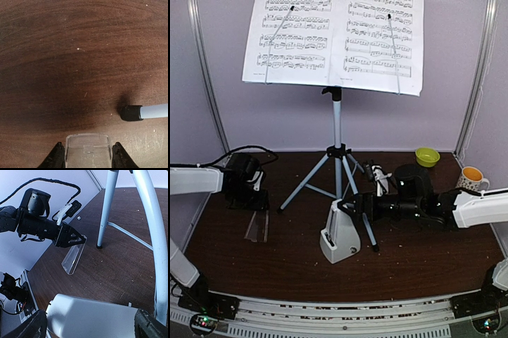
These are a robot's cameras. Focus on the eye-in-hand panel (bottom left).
Query: How far is it from the fingertips to the music stand at <156, 240>? Answer in inches. Roughly is fine. Leave out the unit.
Result: 3
